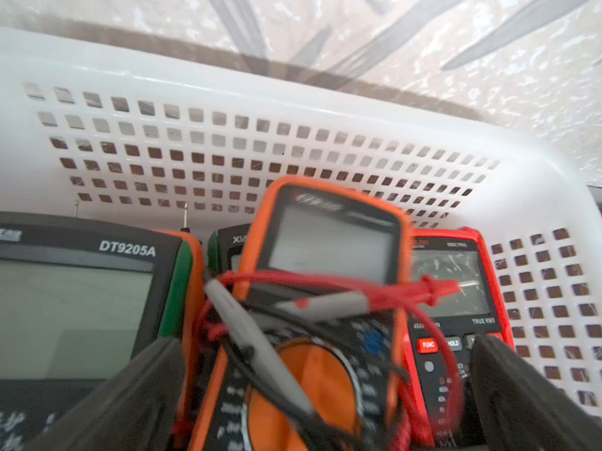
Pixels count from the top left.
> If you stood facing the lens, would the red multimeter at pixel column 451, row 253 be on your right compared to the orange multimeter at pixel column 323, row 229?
No.
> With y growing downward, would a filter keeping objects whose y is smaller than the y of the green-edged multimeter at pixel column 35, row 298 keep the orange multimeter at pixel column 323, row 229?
Yes.
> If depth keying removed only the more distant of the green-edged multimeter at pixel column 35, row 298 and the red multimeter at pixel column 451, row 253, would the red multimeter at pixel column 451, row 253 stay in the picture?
No.
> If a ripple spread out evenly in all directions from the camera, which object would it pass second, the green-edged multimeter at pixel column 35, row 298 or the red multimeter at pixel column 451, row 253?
The red multimeter.
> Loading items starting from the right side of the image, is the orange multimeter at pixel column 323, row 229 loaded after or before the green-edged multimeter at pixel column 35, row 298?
Before.
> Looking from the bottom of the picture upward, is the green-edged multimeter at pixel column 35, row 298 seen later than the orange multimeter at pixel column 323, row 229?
No.
